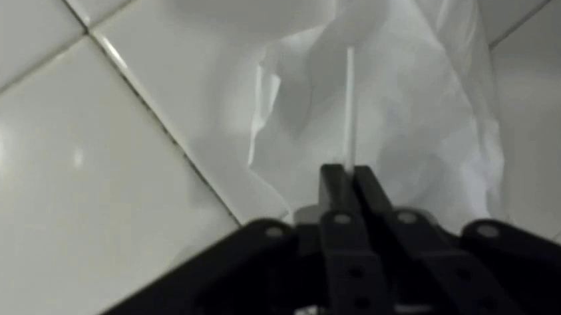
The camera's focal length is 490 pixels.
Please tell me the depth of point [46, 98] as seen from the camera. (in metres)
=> 0.182 metres.
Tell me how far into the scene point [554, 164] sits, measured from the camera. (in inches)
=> 10.5 inches.
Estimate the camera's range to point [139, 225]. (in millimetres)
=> 201 millimetres.
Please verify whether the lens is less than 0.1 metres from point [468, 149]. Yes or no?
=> No.
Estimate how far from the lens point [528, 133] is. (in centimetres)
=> 25.7 centimetres.
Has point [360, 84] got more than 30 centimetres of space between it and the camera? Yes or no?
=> No.
